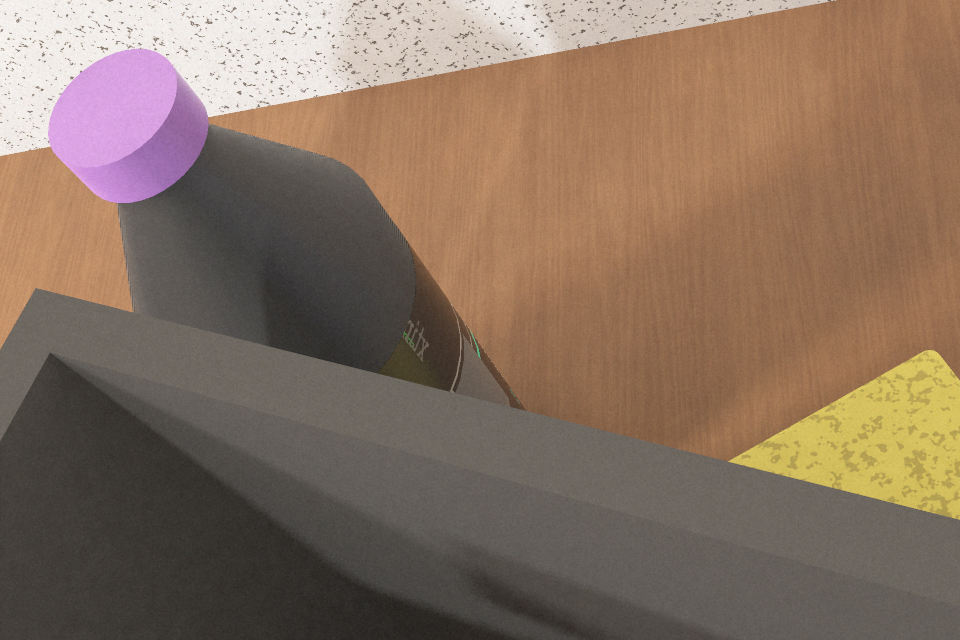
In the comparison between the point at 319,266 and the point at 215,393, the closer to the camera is the point at 215,393.
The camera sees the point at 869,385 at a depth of thirty-nine centimetres.
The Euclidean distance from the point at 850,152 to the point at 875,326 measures seven centimetres.
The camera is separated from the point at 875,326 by forty-three centimetres.
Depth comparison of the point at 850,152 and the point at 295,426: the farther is the point at 850,152.
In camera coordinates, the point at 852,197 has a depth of forty-five centimetres.
